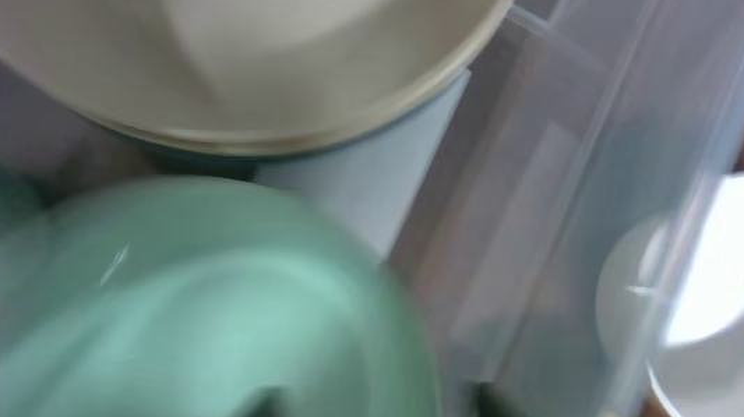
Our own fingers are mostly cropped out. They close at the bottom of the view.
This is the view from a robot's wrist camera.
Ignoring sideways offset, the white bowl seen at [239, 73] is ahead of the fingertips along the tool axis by 0.128 m.
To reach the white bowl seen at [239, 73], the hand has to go left.
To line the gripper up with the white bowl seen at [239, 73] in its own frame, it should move 0.053 m left and 0.058 m up.
